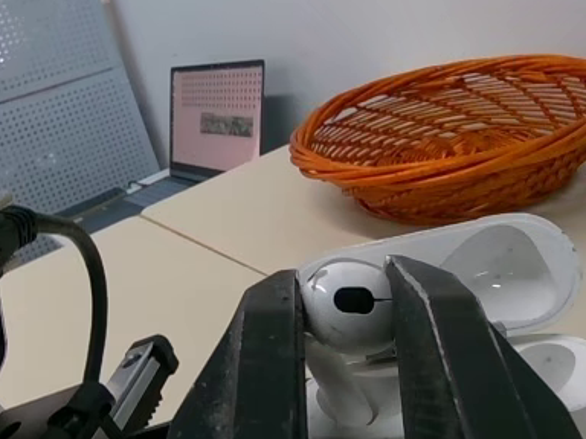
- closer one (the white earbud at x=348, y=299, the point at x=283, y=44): The white earbud at x=348, y=299
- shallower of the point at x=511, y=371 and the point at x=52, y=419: The point at x=511, y=371
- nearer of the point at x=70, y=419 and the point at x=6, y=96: The point at x=70, y=419
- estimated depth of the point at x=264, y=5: 94.5 cm
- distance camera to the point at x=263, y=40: 97.6 cm
